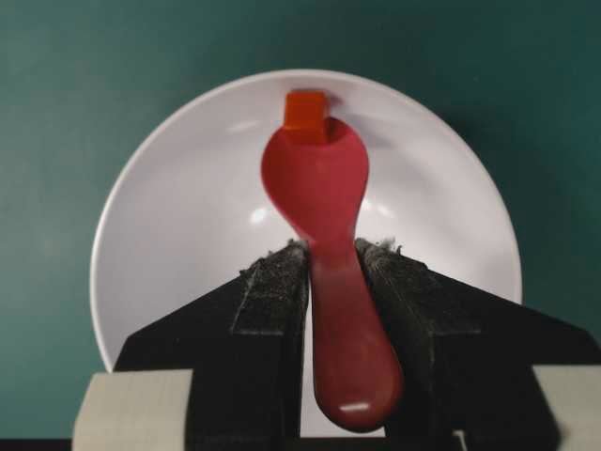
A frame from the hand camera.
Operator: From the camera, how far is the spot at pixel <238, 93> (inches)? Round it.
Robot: approx. 9 inches
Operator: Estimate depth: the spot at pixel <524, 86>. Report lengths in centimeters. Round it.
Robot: approx. 27 centimeters
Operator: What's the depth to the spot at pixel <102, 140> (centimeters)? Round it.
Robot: approx. 30 centimeters
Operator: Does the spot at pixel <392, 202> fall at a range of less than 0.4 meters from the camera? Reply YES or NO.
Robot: YES
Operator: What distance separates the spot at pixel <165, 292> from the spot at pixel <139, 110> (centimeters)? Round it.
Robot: approx. 10 centimeters
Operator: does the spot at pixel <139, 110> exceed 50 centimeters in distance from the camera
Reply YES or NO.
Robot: NO
